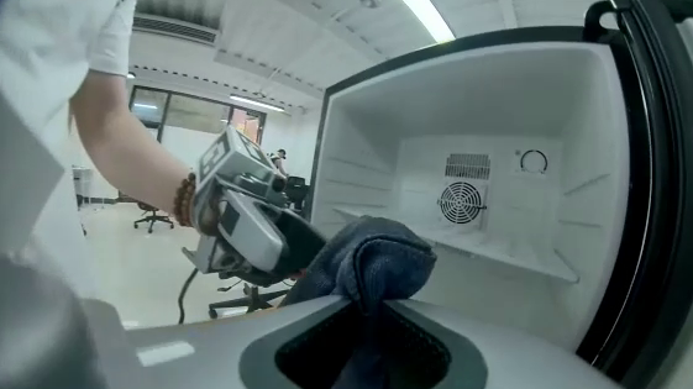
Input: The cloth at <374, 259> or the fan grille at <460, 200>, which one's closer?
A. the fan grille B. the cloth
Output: B.
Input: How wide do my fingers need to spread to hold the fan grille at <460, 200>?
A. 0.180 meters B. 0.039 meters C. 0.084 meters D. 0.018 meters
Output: C.
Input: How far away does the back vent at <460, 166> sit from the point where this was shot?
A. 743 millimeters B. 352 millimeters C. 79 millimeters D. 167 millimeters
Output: B.
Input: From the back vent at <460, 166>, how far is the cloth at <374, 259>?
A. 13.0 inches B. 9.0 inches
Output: A.
